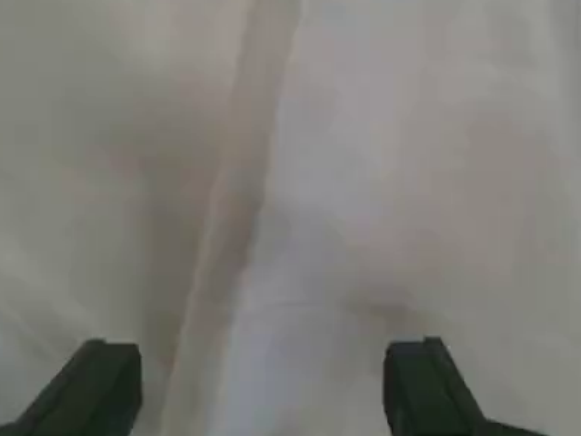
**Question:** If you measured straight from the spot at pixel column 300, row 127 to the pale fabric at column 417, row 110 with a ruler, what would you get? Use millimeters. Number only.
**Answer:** 43

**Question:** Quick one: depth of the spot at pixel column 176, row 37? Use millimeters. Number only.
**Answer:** 194

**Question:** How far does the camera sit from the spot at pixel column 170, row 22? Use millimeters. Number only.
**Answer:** 193

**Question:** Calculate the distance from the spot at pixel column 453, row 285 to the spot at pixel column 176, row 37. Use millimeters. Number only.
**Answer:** 138

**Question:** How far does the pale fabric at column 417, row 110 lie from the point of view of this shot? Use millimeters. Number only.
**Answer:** 204

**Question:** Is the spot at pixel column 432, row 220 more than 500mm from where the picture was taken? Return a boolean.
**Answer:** False

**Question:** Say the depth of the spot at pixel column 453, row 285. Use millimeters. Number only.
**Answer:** 223

